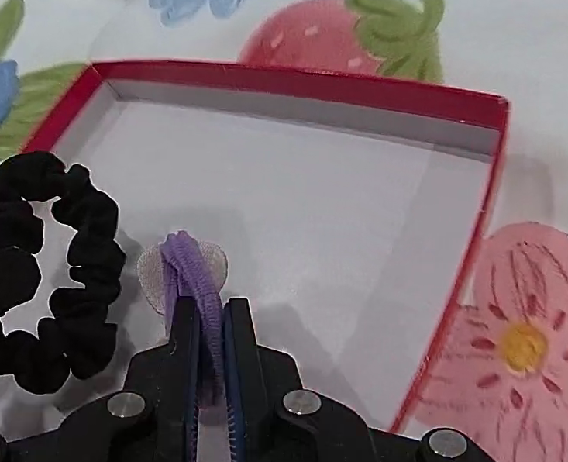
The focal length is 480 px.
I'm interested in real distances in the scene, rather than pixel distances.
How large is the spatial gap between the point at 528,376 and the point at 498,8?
0.14 metres

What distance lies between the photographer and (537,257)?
13.6 centimetres

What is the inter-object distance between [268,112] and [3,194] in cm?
11.1

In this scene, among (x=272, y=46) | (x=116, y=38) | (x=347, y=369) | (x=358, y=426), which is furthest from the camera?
(x=116, y=38)

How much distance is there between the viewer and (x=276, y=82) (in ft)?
0.60

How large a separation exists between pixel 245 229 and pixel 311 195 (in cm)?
2.7

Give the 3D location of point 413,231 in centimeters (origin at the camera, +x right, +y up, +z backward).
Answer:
(4.3, -0.1, -15.4)

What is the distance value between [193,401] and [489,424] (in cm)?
8.7

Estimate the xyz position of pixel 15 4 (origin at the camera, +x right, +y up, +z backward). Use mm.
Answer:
(-209, 180, -305)

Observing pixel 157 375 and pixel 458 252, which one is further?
pixel 458 252

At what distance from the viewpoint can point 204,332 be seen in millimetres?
112

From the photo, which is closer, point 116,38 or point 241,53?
point 241,53

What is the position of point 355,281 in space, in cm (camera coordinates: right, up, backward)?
(2.3, -1.6, -15.3)

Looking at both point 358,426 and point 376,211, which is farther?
point 376,211

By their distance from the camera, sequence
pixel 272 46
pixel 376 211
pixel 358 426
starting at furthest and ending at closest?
pixel 272 46, pixel 376 211, pixel 358 426

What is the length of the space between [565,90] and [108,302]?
19.0cm

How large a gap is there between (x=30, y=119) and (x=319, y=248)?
19.6 cm

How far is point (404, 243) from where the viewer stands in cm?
15.3

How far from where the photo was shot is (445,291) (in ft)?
0.46

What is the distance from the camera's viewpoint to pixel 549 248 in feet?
0.44

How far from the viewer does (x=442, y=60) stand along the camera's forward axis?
0.549 feet

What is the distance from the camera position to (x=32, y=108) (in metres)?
0.25

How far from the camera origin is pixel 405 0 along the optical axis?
0.597 feet
